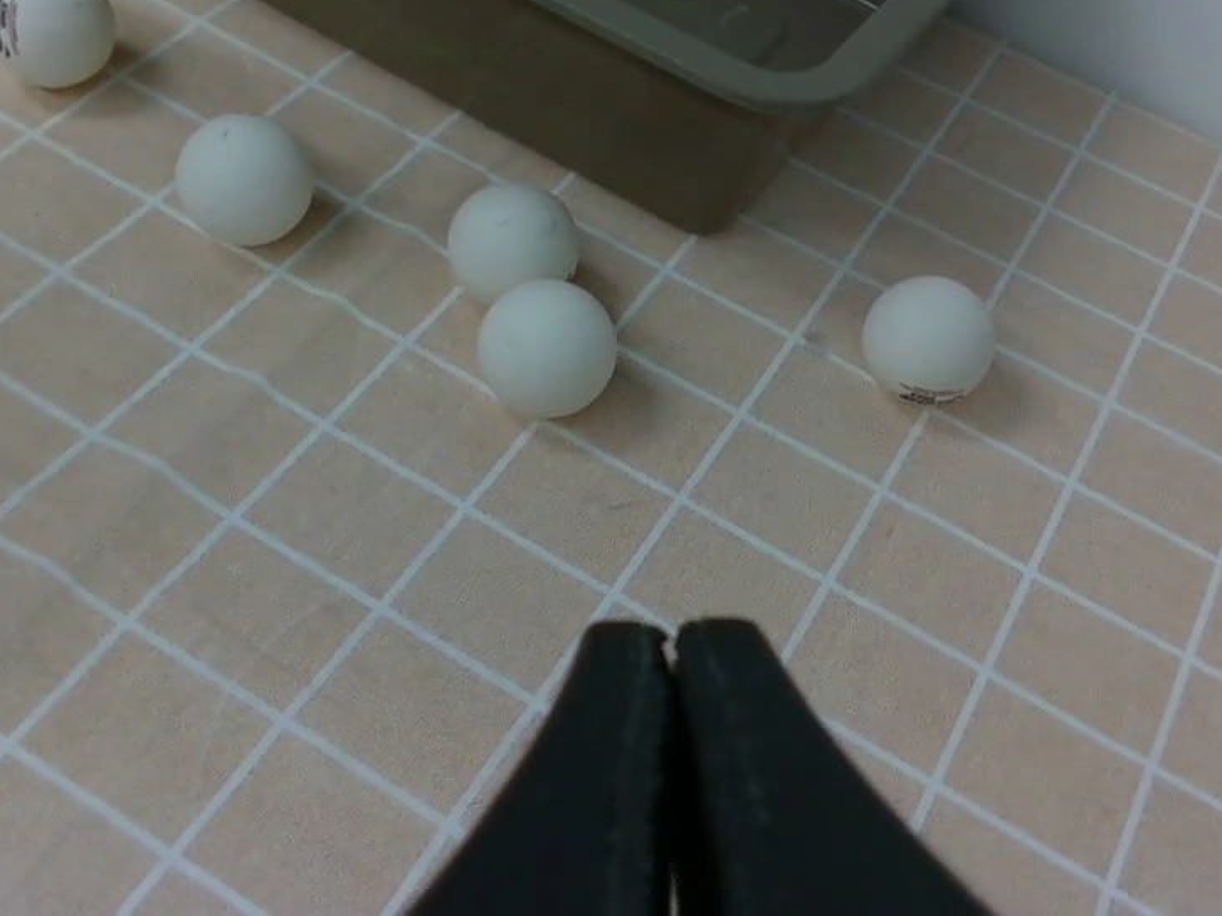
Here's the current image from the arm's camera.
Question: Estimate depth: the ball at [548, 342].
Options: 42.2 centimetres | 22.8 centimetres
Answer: 42.2 centimetres

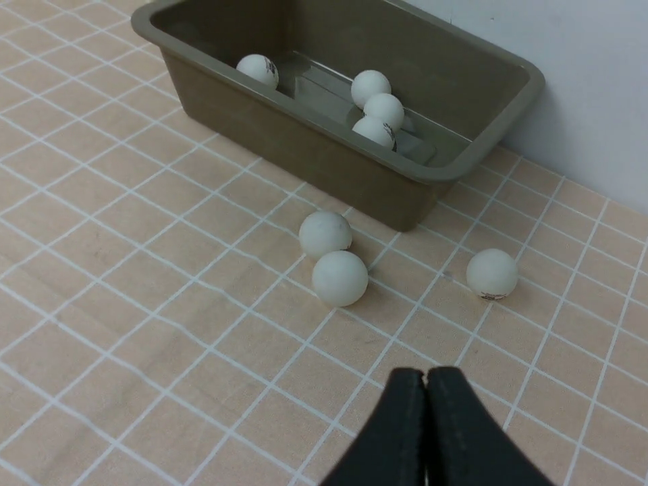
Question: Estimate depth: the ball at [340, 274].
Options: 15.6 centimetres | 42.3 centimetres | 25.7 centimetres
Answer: 42.3 centimetres

